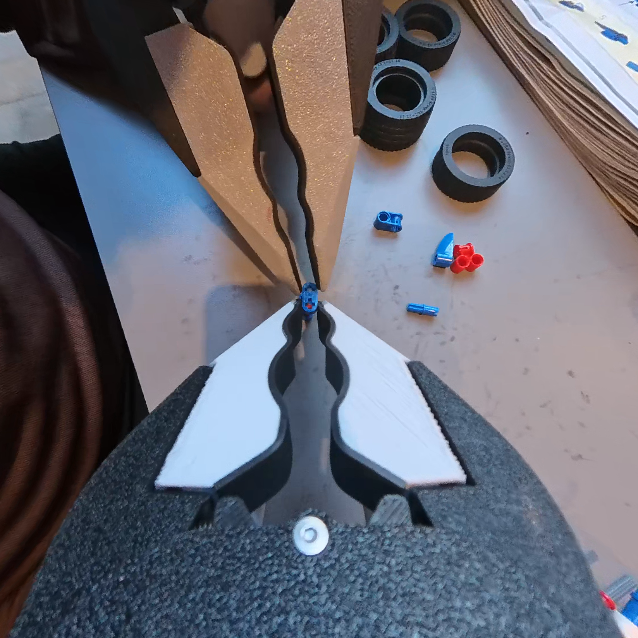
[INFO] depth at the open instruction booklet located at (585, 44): 193 mm
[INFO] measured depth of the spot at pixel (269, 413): 78 mm
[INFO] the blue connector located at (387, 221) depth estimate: 178 mm
